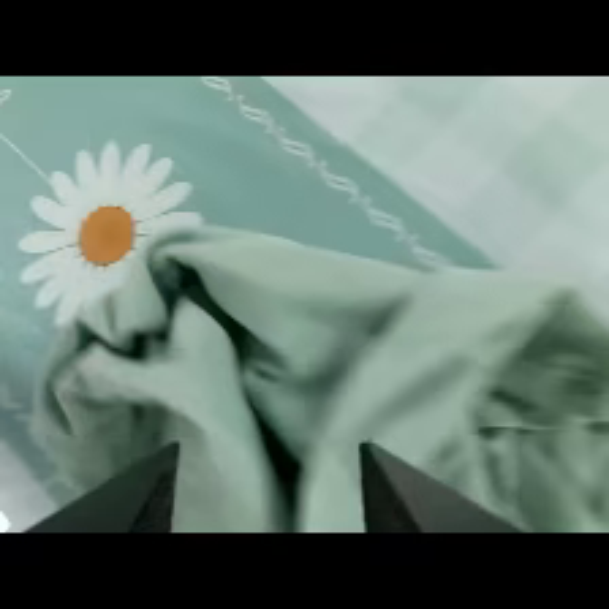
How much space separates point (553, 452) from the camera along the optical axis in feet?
1.01

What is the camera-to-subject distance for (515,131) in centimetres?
34.9

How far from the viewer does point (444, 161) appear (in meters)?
0.36

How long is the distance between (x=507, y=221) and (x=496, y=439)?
0.397 feet

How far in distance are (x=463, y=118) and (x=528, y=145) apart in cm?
4.1

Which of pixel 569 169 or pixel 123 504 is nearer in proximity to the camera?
pixel 123 504

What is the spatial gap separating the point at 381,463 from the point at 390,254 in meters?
0.20

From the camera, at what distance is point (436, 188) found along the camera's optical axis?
14.05 inches

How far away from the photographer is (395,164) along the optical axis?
1.208 feet

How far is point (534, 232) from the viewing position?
0.34 metres

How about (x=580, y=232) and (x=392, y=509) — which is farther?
(x=580, y=232)

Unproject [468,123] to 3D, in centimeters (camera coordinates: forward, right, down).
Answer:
(35.9, 11.8, -12.4)

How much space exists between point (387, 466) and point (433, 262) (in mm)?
202

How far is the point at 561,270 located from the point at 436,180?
3.33 inches

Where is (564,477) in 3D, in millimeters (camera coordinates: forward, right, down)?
(305, 146, 67)

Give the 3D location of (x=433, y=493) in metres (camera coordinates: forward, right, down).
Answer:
(0.153, 0.042, 0.038)

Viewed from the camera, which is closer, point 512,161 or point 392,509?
point 392,509

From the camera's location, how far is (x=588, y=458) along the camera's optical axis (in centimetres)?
30.5

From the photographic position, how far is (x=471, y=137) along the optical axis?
35.6cm

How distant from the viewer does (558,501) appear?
30.4 centimetres

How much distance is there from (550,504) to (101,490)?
0.782 feet
